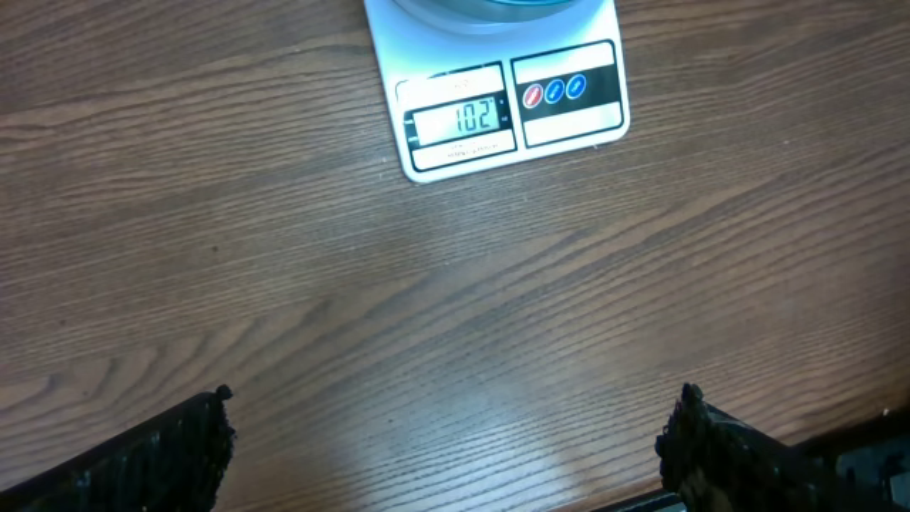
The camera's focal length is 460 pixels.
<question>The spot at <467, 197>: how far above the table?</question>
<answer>0.000 m</answer>
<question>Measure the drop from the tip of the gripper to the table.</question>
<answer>0.222 m</answer>
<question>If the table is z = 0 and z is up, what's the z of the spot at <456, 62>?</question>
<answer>0.021 m</answer>
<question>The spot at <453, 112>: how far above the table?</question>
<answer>0.018 m</answer>
